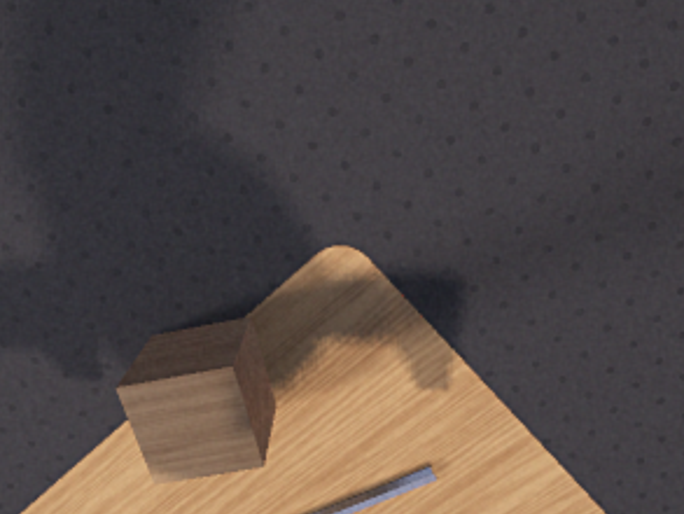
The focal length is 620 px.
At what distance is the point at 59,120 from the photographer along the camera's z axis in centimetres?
19.0

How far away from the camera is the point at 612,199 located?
195mm

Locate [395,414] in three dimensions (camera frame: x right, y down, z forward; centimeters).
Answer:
(1.9, 5.8, 21.9)

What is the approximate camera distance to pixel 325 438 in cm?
22.2

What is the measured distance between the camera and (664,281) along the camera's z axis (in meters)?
0.203

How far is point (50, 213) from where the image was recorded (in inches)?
7.82

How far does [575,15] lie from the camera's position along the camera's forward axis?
17.9 cm

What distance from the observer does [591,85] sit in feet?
0.607

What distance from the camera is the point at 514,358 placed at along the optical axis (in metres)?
0.212
